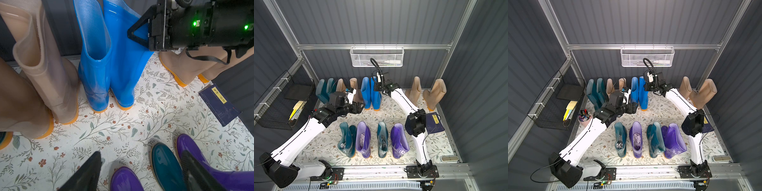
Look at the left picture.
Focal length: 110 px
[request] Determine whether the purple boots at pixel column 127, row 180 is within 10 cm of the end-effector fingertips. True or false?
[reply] false
